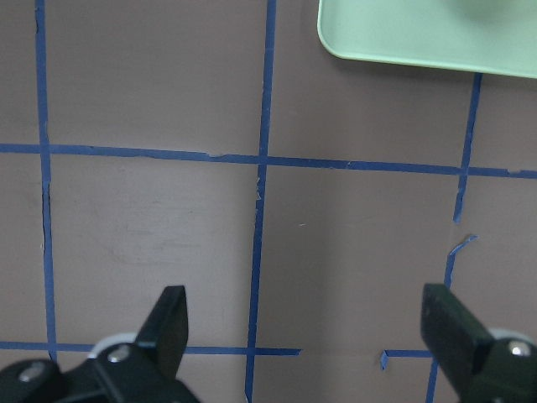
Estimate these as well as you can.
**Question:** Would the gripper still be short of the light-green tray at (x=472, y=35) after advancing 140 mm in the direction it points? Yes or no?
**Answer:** Yes

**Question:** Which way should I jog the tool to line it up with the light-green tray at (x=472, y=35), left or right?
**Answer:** Pretty sure it's right.

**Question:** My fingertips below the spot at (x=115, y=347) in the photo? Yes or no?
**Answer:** No.

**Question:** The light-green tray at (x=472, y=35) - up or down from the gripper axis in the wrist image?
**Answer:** Looks like up.

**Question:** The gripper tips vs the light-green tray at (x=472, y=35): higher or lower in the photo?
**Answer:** In the photo, the gripper tips appear lower than the light-green tray at (x=472, y=35).

